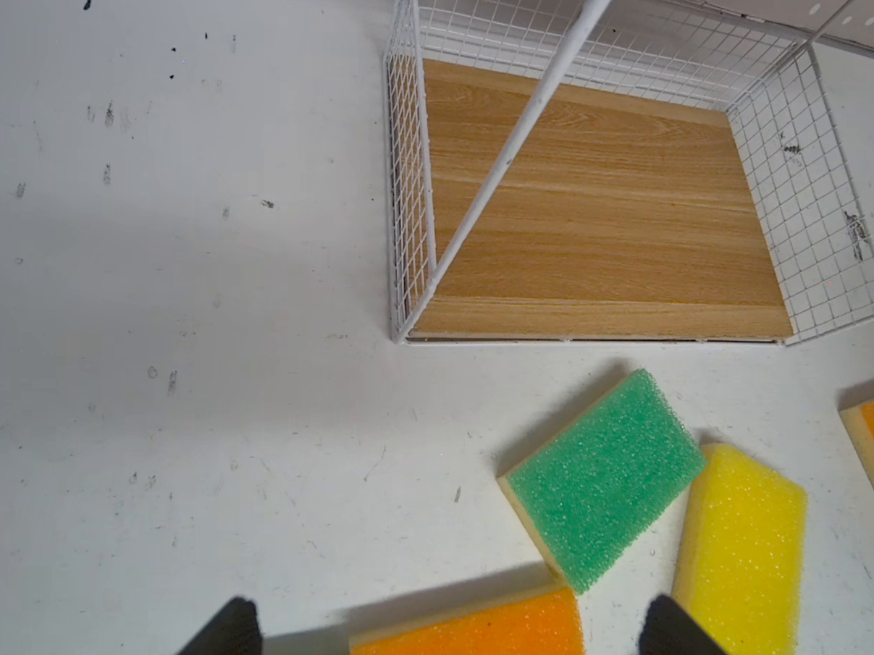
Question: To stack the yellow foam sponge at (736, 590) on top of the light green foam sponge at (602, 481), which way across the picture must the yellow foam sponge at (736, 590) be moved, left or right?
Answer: left

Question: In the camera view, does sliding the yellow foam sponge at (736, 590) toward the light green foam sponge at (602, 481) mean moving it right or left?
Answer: left

